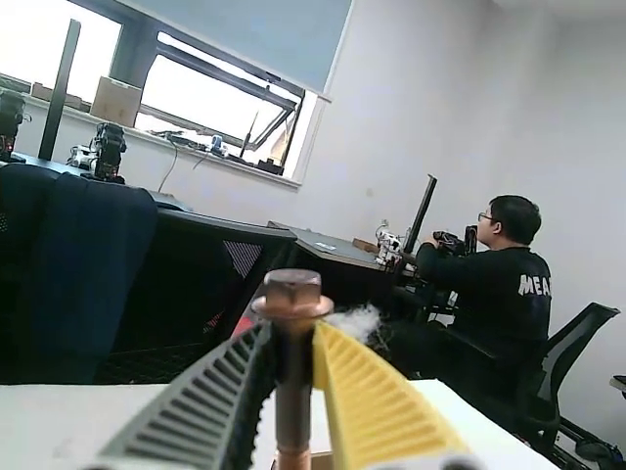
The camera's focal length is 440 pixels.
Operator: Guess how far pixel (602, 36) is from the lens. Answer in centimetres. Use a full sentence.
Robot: From where the picture was taken, pixel (602, 36) is about 210.6 centimetres away.
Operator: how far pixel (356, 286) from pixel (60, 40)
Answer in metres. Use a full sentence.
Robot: The real-world distance between pixel (356, 286) and pixel (60, 40) is approximately 1.522 metres.
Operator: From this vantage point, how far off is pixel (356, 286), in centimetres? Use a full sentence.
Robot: Pixel (356, 286) is at a depth of 206.5 centimetres.
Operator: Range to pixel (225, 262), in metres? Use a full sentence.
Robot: Looking through the camera, pixel (225, 262) is about 0.642 metres away.
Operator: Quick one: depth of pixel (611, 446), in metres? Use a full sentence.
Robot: Relative to the camera, pixel (611, 446) sits at a depth of 1.811 metres.
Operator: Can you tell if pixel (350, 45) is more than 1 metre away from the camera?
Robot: Yes
